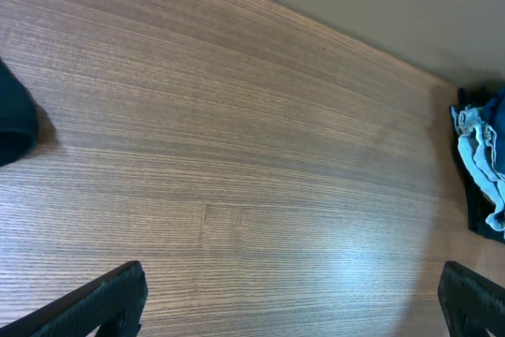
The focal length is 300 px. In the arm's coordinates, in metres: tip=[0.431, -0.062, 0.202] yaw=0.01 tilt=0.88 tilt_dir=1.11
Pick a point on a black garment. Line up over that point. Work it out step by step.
Black garment: pixel (17, 124)
Going straight down, the gripper lands at: (180, 266)
Error right in the image ~ -0.129 m
Error up in the image ~ 0.096 m
Image right, in the arm's axes = (cos(yaw), sin(yaw)) = (cos(0.01), sin(0.01)) = (1.000, 0.010)
Image up, in the arm's axes = (-sin(yaw), cos(yaw)) = (-0.010, 1.000)
Move = error right * image right + error up * image up = -0.129 * (1.000, 0.010) + 0.096 * (-0.010, 1.000) = (-0.130, 0.095) m
Target = tip + move = (0.431, -0.062) + (-0.130, 0.095) = (0.301, 0.033) m
Distance to move = sqrt((-0.130)**2 + 0.095**2) = 0.161 m
Lined up before moving (within 0.02 m)? 0.161 >= 0.02, so no
